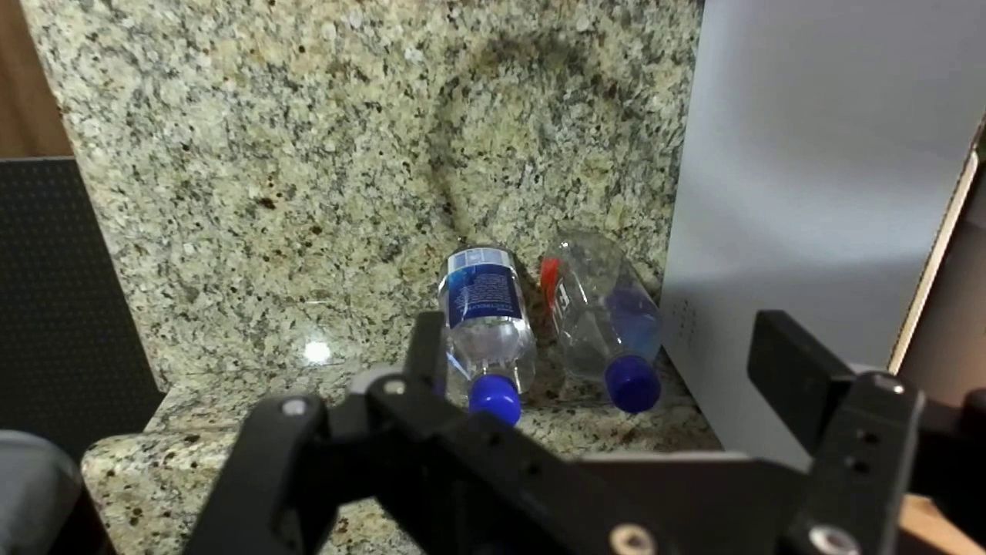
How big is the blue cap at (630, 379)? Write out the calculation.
True span ≈ 3.3 cm
Edge pixels: (623, 356), (641, 410)
Apparent span = sqrt((641 - 623)^2 + (410 - 356)^2) = 57 px
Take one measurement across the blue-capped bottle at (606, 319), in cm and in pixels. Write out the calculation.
True span ≈ 6.7 cm
Edge pixels: (558, 334), (655, 305)
Apparent span = sqrt((655 - 558)^2 + (334 - 305)^2) = 101 px
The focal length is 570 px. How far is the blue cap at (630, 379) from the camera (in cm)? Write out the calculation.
Depth = focal length * true span / apparent span = 570 * 3.3 / 57 = 33.0 cm
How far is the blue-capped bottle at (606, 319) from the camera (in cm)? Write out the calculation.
Depth = focal length * true span / apparent span = 570 * 6.7 / 101 = 37.8 cm
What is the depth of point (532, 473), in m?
0.084
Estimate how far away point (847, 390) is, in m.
0.119
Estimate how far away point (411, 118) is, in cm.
42.2
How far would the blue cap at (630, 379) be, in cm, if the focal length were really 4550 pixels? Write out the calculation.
Depth = focal length * true span / apparent span = 4550 * 3.3 / 57 = 263.4 cm
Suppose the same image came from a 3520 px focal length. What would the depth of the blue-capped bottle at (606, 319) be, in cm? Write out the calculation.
Depth = focal length * true span / apparent span = 3520 * 6.7 / 101 = 233.5 cm
